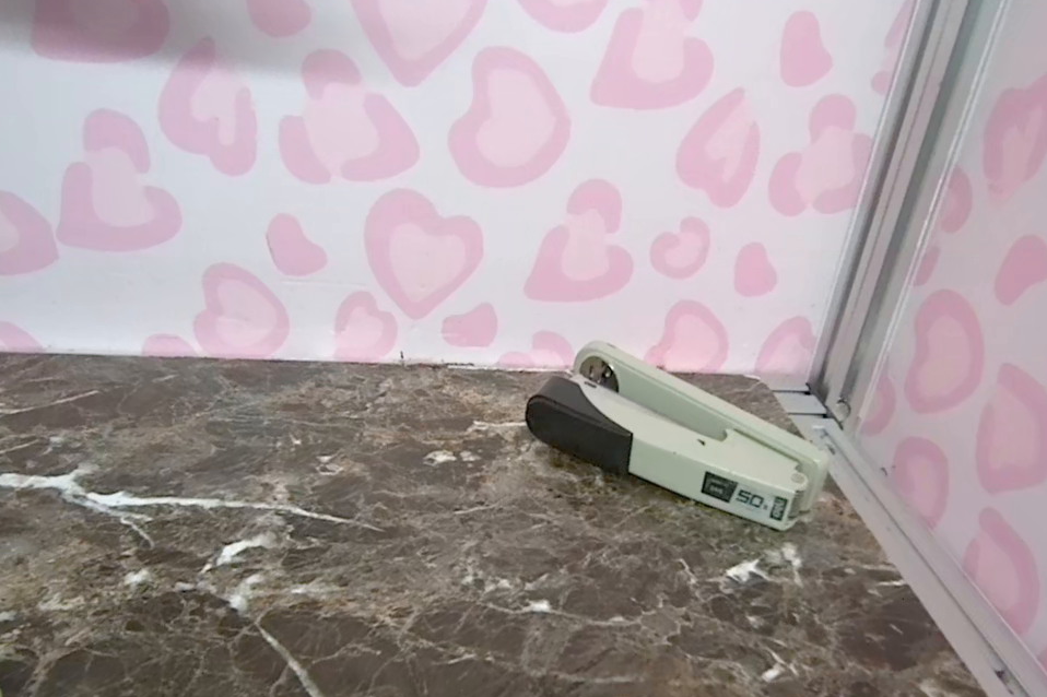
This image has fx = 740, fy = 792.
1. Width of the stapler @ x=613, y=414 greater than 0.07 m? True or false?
False
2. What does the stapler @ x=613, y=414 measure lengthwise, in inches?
5.7
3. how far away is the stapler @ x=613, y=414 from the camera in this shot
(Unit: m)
0.376
